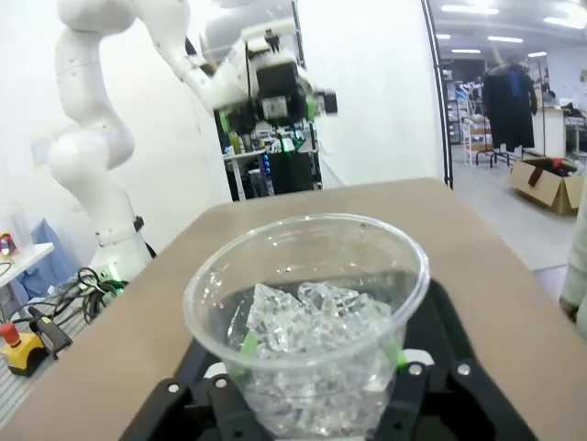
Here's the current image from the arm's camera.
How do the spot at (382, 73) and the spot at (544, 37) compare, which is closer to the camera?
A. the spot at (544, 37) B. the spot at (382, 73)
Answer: B.
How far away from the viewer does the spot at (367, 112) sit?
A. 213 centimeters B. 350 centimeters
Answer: A.
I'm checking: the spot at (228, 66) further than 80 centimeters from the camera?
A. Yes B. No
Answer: B.
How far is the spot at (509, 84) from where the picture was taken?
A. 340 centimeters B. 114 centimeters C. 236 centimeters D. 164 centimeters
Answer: A.
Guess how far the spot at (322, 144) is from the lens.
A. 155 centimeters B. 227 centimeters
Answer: B.
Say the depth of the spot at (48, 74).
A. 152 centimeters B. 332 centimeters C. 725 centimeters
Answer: A.
